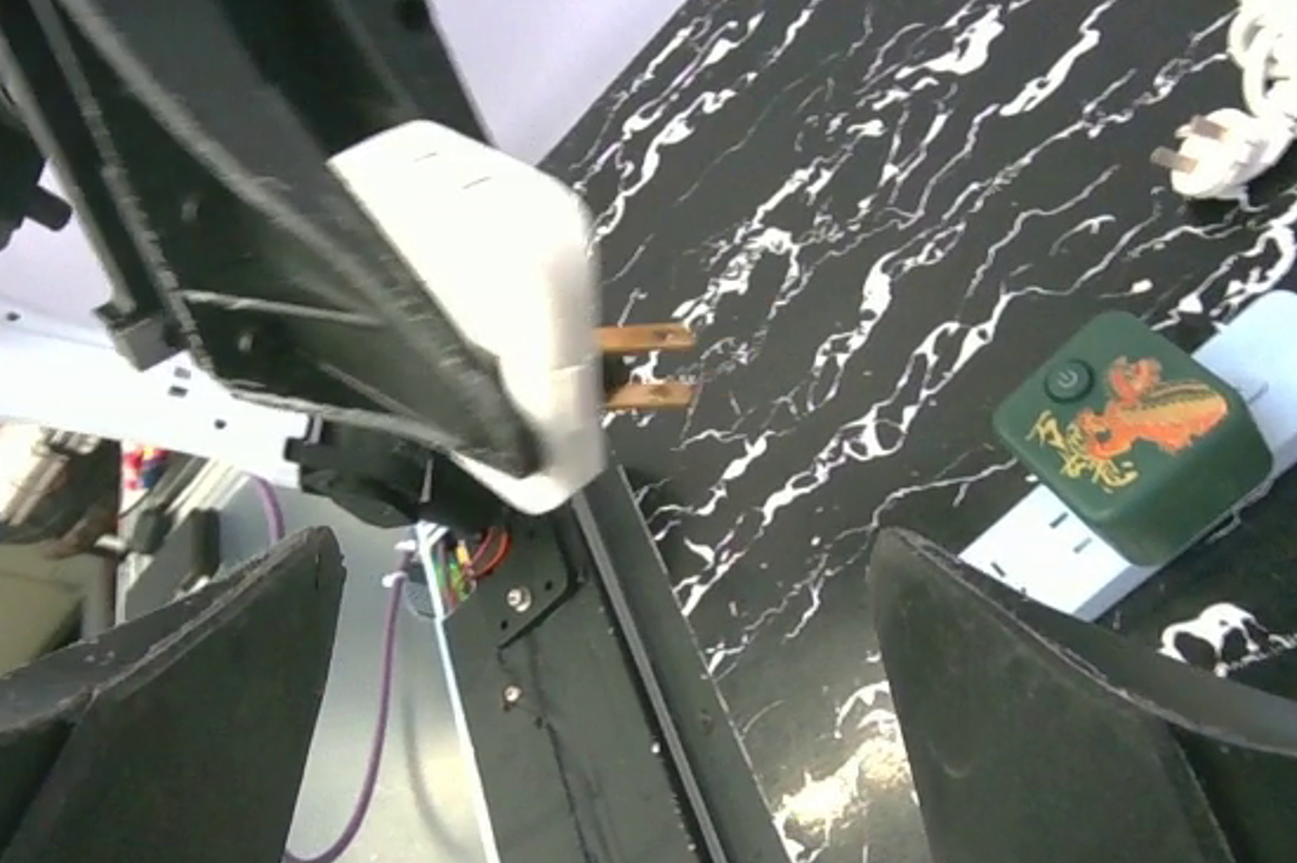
[request] Would nudging the camera rightward bring the white power strip at pixel (x=1291, y=354) closer to the middle of the view?
[reply] yes
[request] Which way should the camera pan to push the white power strip at pixel (x=1291, y=354) further from the centre of the view, right or left?
[reply] left
